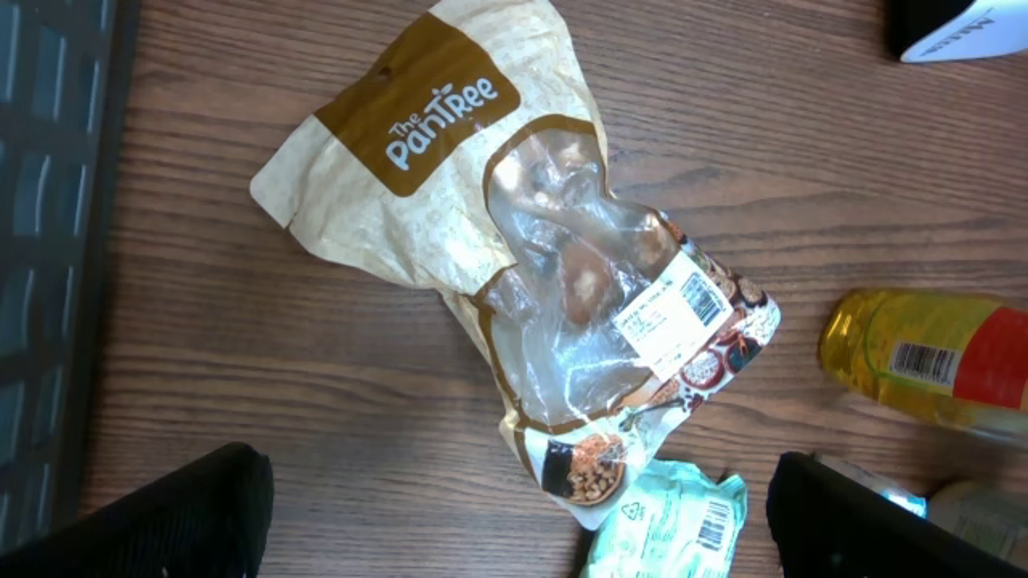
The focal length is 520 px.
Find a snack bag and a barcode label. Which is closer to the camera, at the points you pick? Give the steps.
Snack bag: at (466, 191), depth ≈ 20.6 cm
Barcode label: at (678, 310), depth ≈ 23.5 cm
Depths: 20.6 < 23.5
Closer to the camera: snack bag
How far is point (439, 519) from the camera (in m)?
0.262
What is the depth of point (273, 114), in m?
0.235
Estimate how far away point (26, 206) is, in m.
0.155
